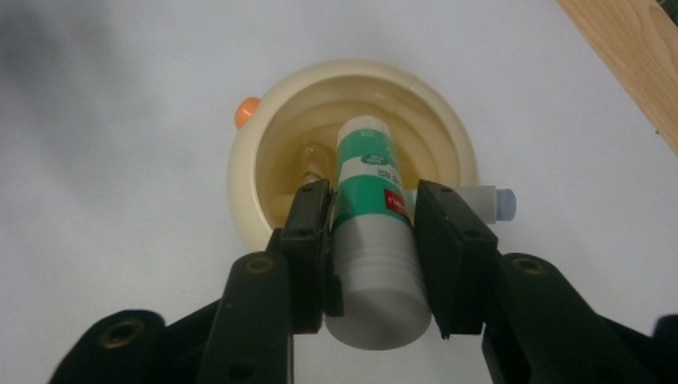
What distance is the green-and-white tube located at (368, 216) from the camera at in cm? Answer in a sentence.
The distance between the lens and the green-and-white tube located at (368, 216) is 9.2 centimetres.
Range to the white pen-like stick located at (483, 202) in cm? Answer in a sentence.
The camera's distance to the white pen-like stick located at (483, 202) comes out to 9.5 centimetres.
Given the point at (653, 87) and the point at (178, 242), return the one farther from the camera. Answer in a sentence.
Checking the point at (653, 87) against the point at (178, 242), the farther from the camera turns out to be the point at (653, 87).
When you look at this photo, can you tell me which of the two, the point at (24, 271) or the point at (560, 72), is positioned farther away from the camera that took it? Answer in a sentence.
As for the point at (24, 271) and the point at (560, 72), the farther away is the point at (560, 72).
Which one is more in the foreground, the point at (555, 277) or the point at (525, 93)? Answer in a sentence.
Between the point at (555, 277) and the point at (525, 93), the lens is nearest to the point at (555, 277).
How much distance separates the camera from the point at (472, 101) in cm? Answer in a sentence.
The point at (472, 101) appears at a camera distance of 24.3 centimetres.
